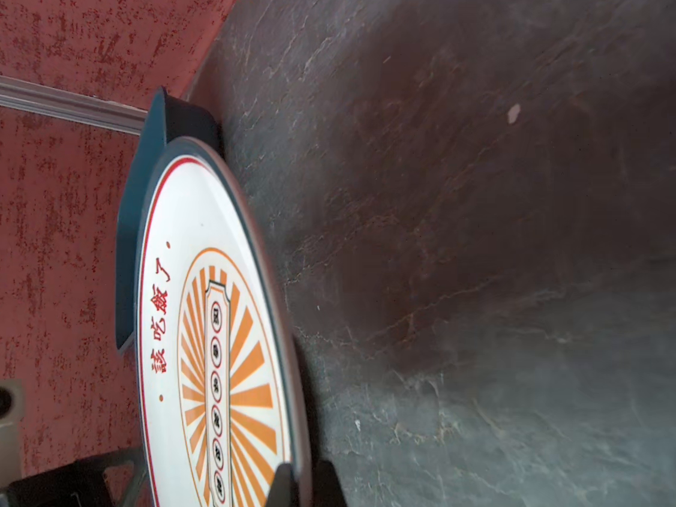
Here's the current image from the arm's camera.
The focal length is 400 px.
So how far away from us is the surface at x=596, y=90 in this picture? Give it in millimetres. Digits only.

162

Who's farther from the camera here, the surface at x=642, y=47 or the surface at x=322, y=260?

surface at x=322, y=260

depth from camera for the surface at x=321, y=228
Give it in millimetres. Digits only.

300

